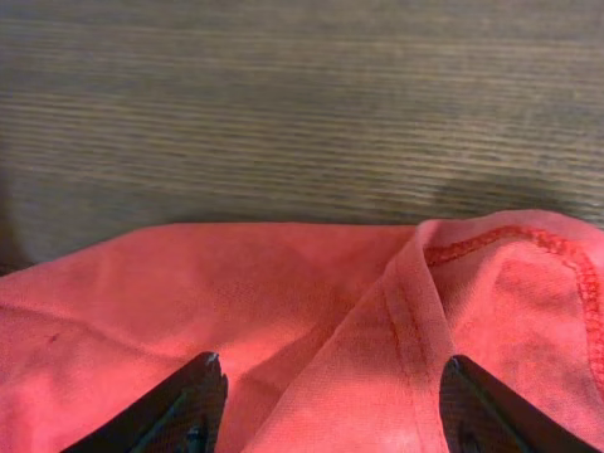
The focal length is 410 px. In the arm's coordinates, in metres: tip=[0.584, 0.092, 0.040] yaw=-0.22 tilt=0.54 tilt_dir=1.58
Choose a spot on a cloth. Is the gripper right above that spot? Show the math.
Cloth: pixel (336, 308)
Where the gripper would land: (339, 357)
Offset right in the picture ≈ -0.003 m
Offset up in the picture ≈ 0.013 m
Picture right, in the arm's axes = (cos(yaw), sin(yaw)) = (cos(-0.22), sin(-0.22)) = (0.976, -0.218)
Picture up, in the arm's axes = (-sin(yaw), cos(yaw)) = (0.218, 0.976)
Move = offset right × picture right + offset up × picture up = -0.003 × (0.976, -0.218) + 0.013 × (0.218, 0.976) = (0.000, 0.013) m
Target = tip + move = (0.584, 0.092) + (0.000, 0.013) = (0.584, 0.105) m
Distance to move = √(0.000² + 0.013²) = 0.013 m
Lined up (within 0.02 m)? 0.013 < 0.02, so yes
